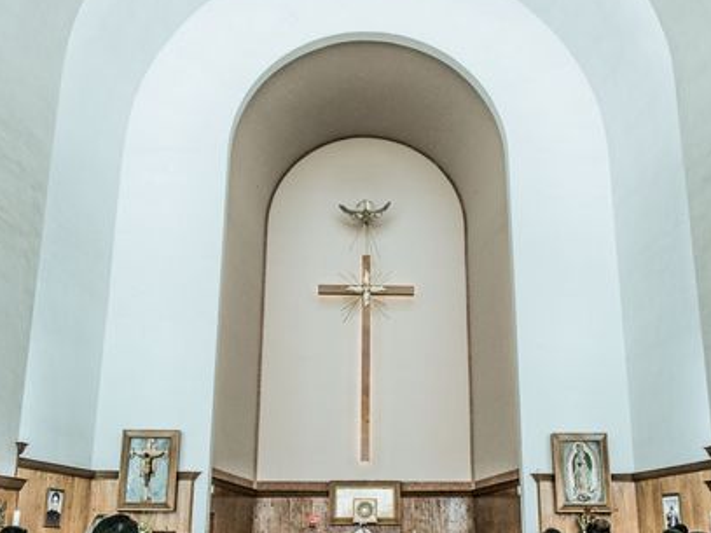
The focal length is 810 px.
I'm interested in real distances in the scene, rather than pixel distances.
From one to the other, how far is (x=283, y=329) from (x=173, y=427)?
5158 mm

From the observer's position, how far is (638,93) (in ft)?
37.0

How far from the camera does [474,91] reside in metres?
13.2

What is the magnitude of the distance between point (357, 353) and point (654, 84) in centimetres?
752

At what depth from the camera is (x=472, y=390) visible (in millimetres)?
15440

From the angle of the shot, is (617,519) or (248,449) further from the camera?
(248,449)

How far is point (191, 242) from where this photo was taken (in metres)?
11.8

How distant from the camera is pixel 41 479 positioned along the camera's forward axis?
9443 mm

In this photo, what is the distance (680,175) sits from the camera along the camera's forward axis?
10.2 m

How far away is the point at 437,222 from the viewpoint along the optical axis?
16.6m

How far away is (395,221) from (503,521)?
258 inches

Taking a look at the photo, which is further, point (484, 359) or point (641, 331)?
point (484, 359)

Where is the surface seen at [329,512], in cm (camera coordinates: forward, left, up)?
(1454, 48, -450)

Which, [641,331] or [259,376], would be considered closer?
[641,331]

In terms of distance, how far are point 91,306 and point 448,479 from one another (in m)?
7.50

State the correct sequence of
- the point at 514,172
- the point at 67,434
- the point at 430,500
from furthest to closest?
the point at 430,500 > the point at 514,172 > the point at 67,434

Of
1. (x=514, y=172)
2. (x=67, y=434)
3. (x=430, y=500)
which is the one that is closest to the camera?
(x=67, y=434)

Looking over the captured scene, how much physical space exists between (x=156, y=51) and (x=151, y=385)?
5.06 metres

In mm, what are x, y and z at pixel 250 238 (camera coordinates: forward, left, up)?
(14748, 1892, 497)

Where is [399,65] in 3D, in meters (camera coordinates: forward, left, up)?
(13.94, -0.75, 3.41)

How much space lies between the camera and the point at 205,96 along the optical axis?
12503 millimetres

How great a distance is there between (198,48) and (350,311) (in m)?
5.84

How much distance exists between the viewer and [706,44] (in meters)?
9.60
